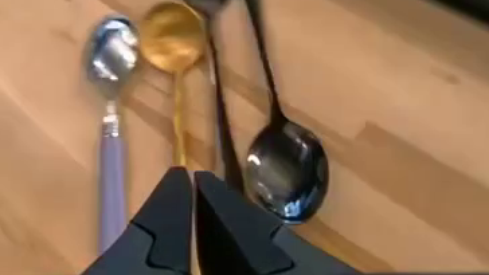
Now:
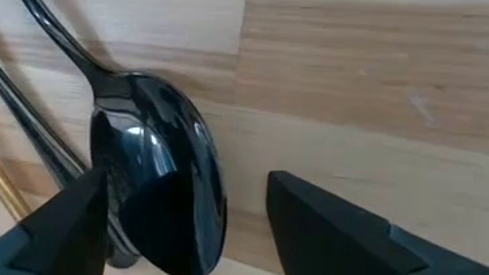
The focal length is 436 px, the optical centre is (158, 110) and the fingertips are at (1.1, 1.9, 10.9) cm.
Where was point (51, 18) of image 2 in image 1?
[269, 78]
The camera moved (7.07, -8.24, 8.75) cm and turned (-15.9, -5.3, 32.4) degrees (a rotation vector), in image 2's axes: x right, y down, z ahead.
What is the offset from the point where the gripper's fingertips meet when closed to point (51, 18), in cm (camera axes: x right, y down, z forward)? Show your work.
Same point in image 1: (269, 78)
Lens distortion: small
Corrected for the turn = (269, 78) rotated by (15.9, 5.3, -32.4) degrees = (248, -120)
Shift in x = 248 − 51 = 197 px
Pixels from centre = 248 − 158 = 90 px
Depth = (focal length × move right − pixels from centre × move ahead) ÷ shift = (436 × 7.07 − 90 × 8.75) ÷ 197 = (3082.52 − 787.5) ÷ 197 = 2295.02 ÷ 197 = 11.6 cm
Right of the camera = (x − centre x) × depth ÷ focal length = (51 − 158) × 11.6 ÷ 436 = -2.8 cm
Down from the camera = (y − centre y) × depth ÷ focal length = (18 − 110) × 11.6 ÷ 436 = -2.4 cm
Offset = (right, down, depth) − fingertips = (-2.8, -2.4, 11.6) − (1.1, 1.9, 10.9) = (-3.9, -4.3, 0.7) cm
Between the fingers? no
